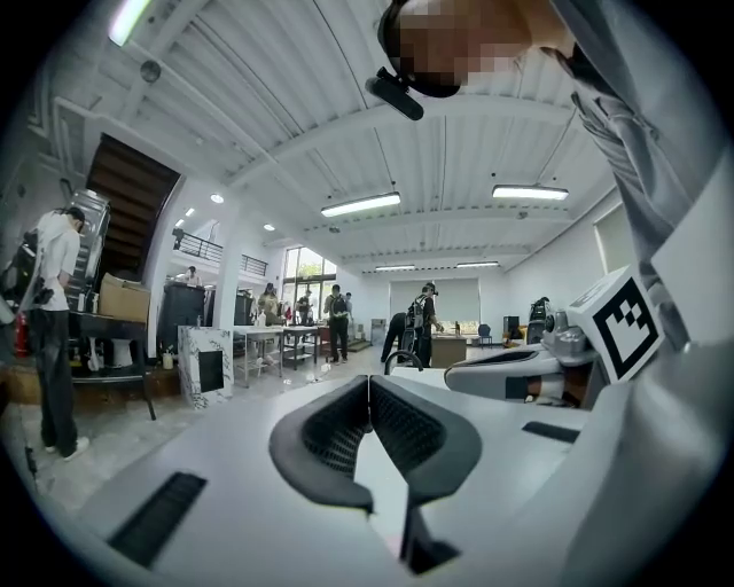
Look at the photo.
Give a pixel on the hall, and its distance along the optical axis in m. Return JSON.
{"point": [334, 321], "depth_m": 3.78}

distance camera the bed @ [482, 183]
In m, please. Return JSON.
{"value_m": null}

